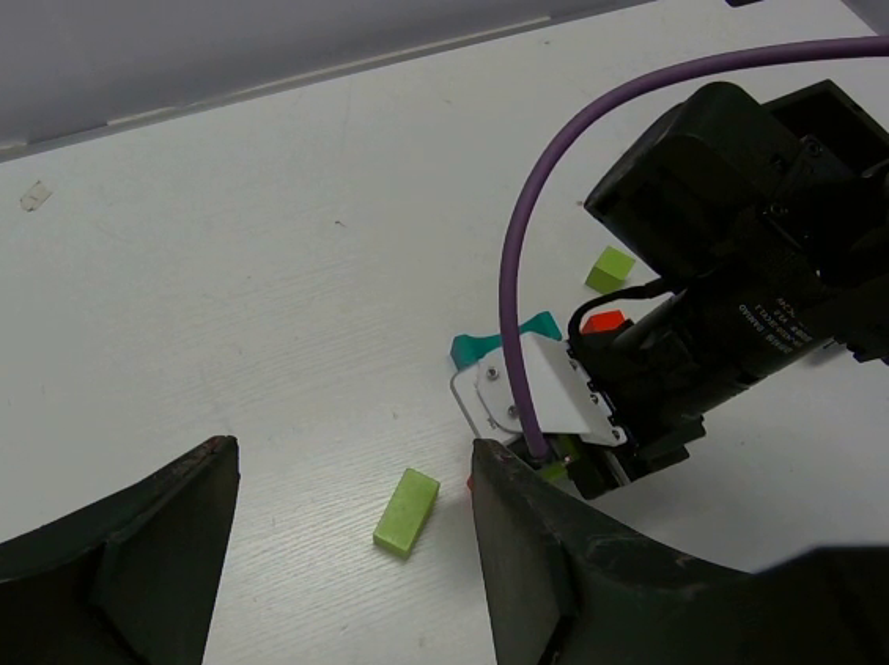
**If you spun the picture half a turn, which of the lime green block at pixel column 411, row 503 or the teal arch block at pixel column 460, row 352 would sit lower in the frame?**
the teal arch block

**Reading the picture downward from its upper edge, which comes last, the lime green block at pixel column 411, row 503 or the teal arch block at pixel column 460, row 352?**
the lime green block

